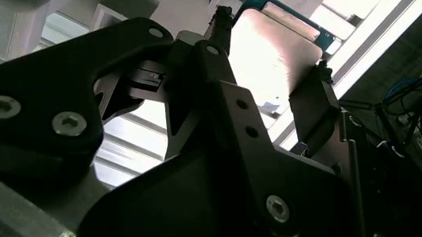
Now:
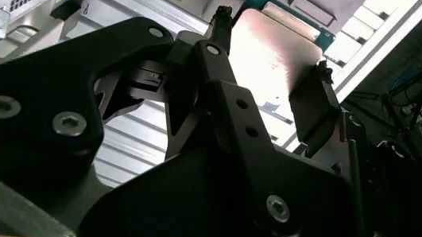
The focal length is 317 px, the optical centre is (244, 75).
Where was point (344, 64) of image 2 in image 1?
hidden
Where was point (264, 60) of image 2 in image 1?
moved
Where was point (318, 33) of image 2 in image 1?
moved
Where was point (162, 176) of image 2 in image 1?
on the gripper
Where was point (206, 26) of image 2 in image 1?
hidden
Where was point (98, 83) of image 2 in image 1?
on the gripper
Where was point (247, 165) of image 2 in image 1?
on the gripper
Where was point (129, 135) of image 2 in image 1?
hidden
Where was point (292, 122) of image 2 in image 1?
hidden
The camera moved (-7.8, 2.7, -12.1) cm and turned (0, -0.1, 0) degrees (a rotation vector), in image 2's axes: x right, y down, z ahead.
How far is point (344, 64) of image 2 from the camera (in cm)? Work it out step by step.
Same point in image 1: hidden, so can't triangulate
Depth ≈ 42.3 cm
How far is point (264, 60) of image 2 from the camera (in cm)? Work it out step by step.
Same point in image 1: it moved, so can't triangulate
Depth ≈ 14.5 cm
